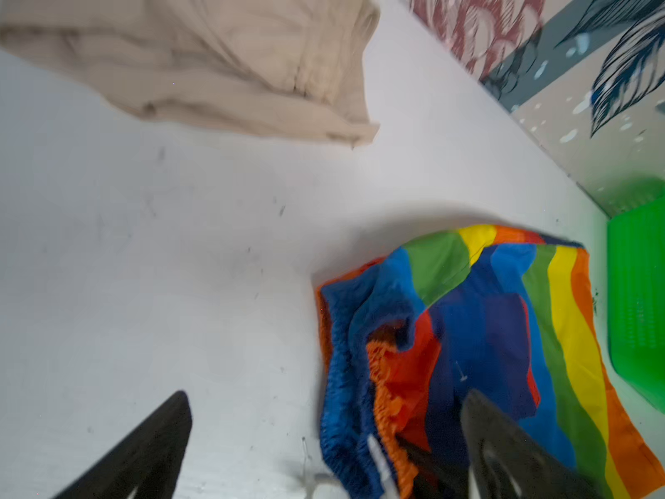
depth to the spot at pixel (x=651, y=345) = 43.9 centimetres.
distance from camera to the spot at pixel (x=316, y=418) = 22.5 centimetres.
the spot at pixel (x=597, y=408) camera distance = 39.0 centimetres.
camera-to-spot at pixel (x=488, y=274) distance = 34.5 centimetres.
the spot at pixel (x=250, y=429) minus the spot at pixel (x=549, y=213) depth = -27.9 centimetres.
